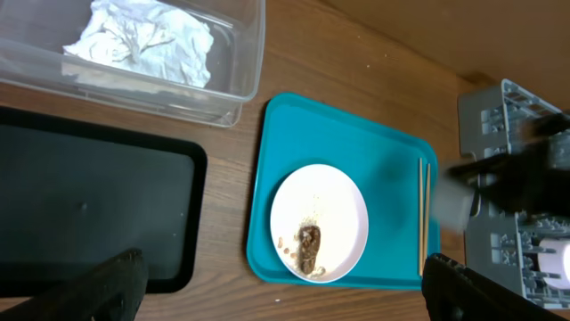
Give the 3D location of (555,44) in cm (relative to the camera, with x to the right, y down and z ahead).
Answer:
(58.4, -25.4, 62.3)

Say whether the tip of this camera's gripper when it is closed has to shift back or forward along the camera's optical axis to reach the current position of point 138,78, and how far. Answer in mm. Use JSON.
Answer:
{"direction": "forward", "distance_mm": 221}

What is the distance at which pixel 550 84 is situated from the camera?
2.491 feet

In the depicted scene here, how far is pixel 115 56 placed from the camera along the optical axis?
1.192 ft

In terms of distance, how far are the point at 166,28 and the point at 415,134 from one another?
530mm

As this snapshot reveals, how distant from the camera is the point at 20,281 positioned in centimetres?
30.7

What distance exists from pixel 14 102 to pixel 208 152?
9.08 inches

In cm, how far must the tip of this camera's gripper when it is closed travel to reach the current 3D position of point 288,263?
35.6

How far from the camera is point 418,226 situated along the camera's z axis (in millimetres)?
590

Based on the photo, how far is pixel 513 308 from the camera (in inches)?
2.38

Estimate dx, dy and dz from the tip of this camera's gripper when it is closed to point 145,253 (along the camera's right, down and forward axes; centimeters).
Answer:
(-17.6, 8.3, 26.7)

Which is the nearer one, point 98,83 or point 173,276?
point 98,83

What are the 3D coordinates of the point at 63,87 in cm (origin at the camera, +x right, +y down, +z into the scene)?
(-27.5, -9.1, 35.4)

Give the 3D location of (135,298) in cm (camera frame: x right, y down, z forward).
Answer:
(-4.7, 4.2, 8.9)

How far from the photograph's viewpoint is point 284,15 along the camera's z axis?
542 millimetres

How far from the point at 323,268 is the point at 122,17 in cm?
45.6

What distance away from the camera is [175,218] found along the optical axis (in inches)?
15.21

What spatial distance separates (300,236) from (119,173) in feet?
0.887

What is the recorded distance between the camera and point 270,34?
0.519 meters

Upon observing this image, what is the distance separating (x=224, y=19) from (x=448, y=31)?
48.0 centimetres

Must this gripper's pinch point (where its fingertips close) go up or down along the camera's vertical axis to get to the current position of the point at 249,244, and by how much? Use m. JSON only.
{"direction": "down", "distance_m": 0.086}

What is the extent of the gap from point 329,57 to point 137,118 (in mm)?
368

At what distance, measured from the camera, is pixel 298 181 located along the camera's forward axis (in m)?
0.470

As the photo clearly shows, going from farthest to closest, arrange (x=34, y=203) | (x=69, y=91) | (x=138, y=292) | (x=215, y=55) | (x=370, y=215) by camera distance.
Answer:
(x=370, y=215)
(x=215, y=55)
(x=69, y=91)
(x=34, y=203)
(x=138, y=292)

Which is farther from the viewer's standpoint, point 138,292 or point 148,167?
point 148,167

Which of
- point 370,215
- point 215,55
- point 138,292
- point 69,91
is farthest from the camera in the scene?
point 370,215
